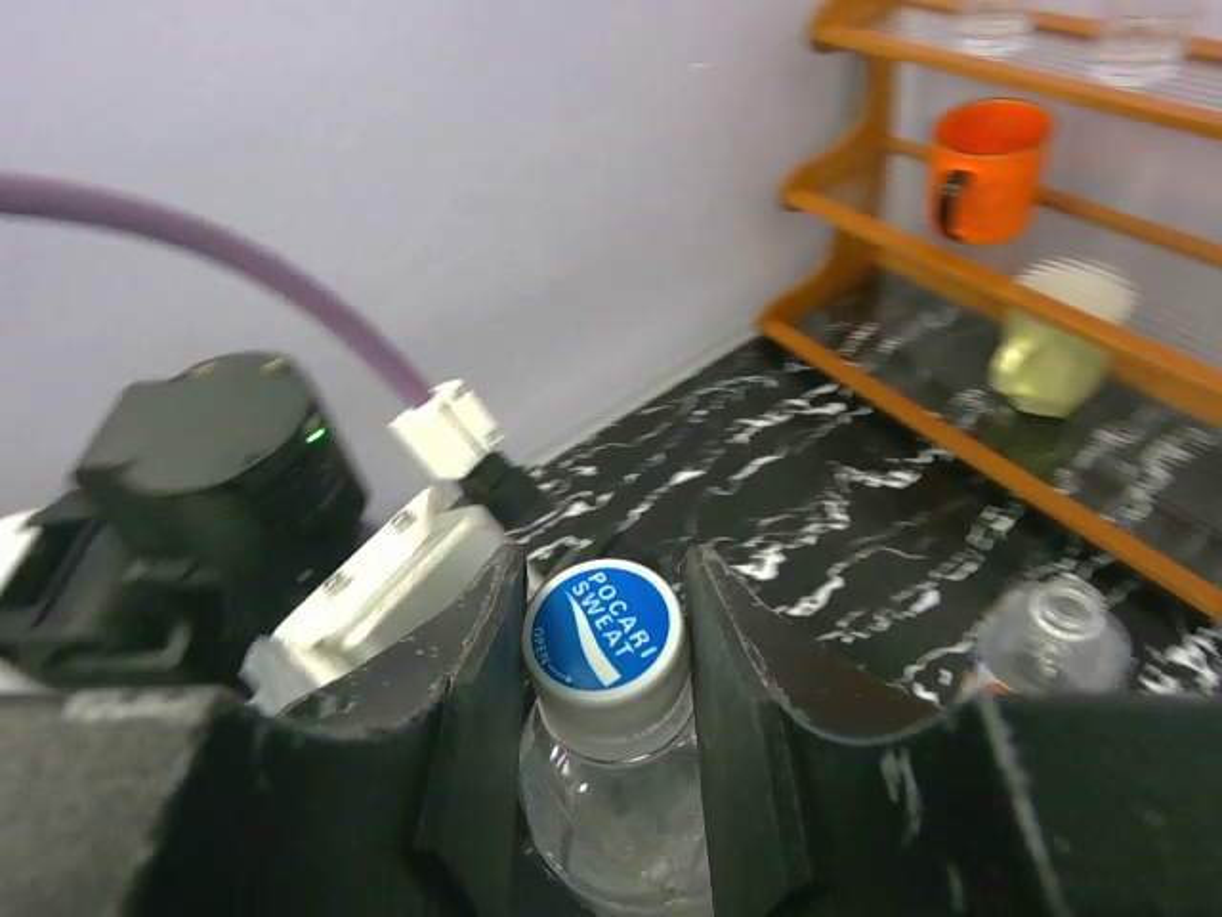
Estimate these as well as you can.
> Could a parallel gripper set to 4.1 centimetres close around the cap at x=604, y=639? (yes/no)
Yes
> distance camera the smaller bottle at x=1051, y=639
Roughly is fine.
Roughly 37 centimetres
